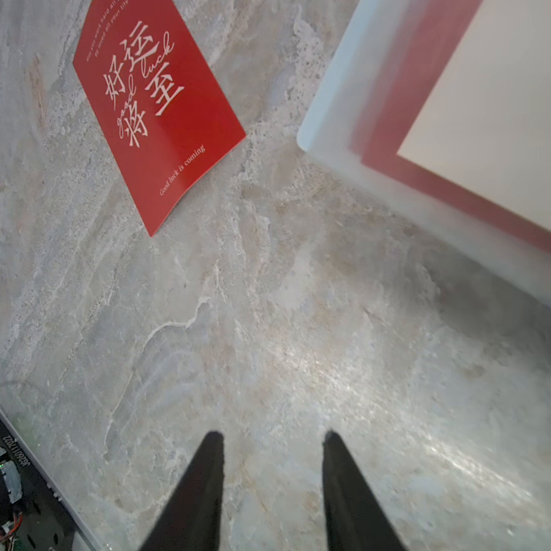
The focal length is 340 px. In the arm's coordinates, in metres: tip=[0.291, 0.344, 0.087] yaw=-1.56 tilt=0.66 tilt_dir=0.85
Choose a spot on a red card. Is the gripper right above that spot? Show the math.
Red card: pixel (166, 118)
Going straight down, the gripper lands at: (361, 366)
Error right in the picture ≈ -0.120 m
Error up in the picture ≈ 0.123 m
Picture right, in the arm's axes = (cos(yaw), sin(yaw)) = (cos(-1.56), sin(-1.56)) = (0.011, -1.000)
Picture up, in the arm's axes = (-sin(yaw), cos(yaw)) = (1.000, 0.011)
Move = error right · picture right + error up · picture up = -0.120 · (0.011, -1.000) + 0.123 · (1.000, 0.011) = (0.122, 0.121) m
Goal = tip + move = (0.291, 0.344) + (0.122, 0.121) = (0.413, 0.465) m
Distance to move = √(0.122² + 0.121²) = 0.172 m
Lined up (within 0.02 m)? 0.172 ≥ 0.02, so no
